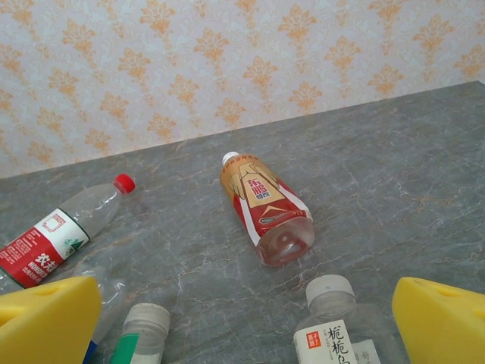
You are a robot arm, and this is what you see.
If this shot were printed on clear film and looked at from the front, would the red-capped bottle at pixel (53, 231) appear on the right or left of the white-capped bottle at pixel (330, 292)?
left
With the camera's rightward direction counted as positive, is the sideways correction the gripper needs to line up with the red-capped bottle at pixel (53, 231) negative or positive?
negative
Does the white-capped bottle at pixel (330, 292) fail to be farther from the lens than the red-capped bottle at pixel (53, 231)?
yes
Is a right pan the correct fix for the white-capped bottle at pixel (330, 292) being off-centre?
yes
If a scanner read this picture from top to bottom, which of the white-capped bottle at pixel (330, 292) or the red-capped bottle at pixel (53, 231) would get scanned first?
the red-capped bottle
